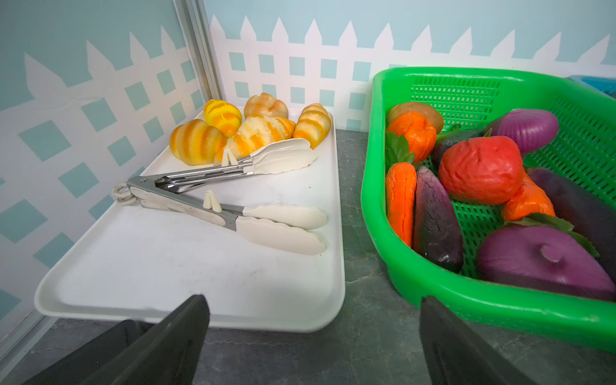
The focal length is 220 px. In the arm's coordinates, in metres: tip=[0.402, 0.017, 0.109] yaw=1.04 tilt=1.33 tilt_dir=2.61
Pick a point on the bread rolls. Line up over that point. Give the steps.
Bread rolls: at (196, 141)
Going straight down, the gripper lands at: (307, 371)
Offset right in the image ~ -0.161 m
Offset up in the image ~ 0.236 m
Image right, in the arm's axes = (cos(yaw), sin(yaw)) = (cos(1.04), sin(1.04)) = (0.506, 0.862)
Image up, in the arm's axes = (-sin(yaw), cos(yaw)) = (-0.862, 0.506)
Move = offset right * image right + offset up * image up = -0.161 * (0.506, 0.862) + 0.236 * (-0.862, 0.506) = (-0.285, -0.019) m
Goal = tip + move = (0.402, 0.017) + (-0.285, -0.019) = (0.117, -0.002) m
Length of the move = sqrt((-0.285)**2 + (-0.019)**2) = 0.286 m
Lined up to begin with (within 0.02 m)? 0.286 >= 0.02, so no
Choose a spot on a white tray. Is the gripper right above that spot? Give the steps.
White tray: at (140, 273)
Going straight down, the gripper lands at: (307, 371)
Offset right in the image ~ -0.160 m
Offset up in the image ~ 0.069 m
Image right, in the arm's axes = (cos(yaw), sin(yaw)) = (cos(1.04), sin(1.04)) = (0.506, 0.862)
Image up, in the arm's axes = (-sin(yaw), cos(yaw)) = (-0.862, 0.506)
Move = offset right * image right + offset up * image up = -0.160 * (0.506, 0.862) + 0.069 * (-0.862, 0.506) = (-0.140, -0.103) m
Goal = tip + move = (0.402, 0.017) + (-0.140, -0.103) = (0.262, -0.086) m
Length of the move = sqrt((-0.140)**2 + (-0.103)**2) = 0.174 m
Lined up (within 0.02 m)? 0.174 >= 0.02, so no
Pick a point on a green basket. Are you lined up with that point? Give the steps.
Green basket: at (373, 186)
Going straight down, the gripper lands at: (307, 371)
Offset right in the image ~ 0.048 m
Offset up in the image ~ 0.084 m
Image right, in the arm's axes = (cos(yaw), sin(yaw)) = (cos(1.04), sin(1.04)) = (0.506, 0.862)
Image up, in the arm's axes = (-sin(yaw), cos(yaw)) = (-0.862, 0.506)
Move = offset right * image right + offset up * image up = 0.048 * (0.506, 0.862) + 0.084 * (-0.862, 0.506) = (-0.048, 0.084) m
Goal = tip + move = (0.402, 0.017) + (-0.048, 0.084) = (0.354, 0.101) m
Length of the move = sqrt((-0.048)**2 + 0.084**2) = 0.097 m
Lined up (within 0.02 m)? 0.097 >= 0.02, so no
